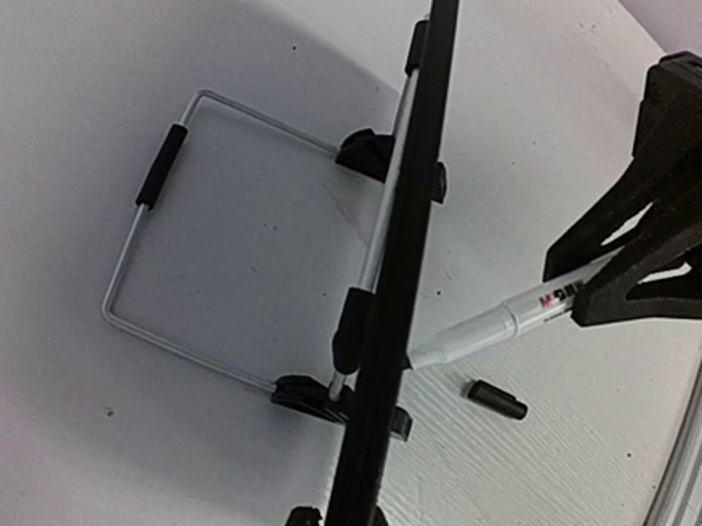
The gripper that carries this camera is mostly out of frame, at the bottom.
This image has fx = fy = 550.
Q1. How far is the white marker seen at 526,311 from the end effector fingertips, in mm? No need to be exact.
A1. It measures 75 mm.

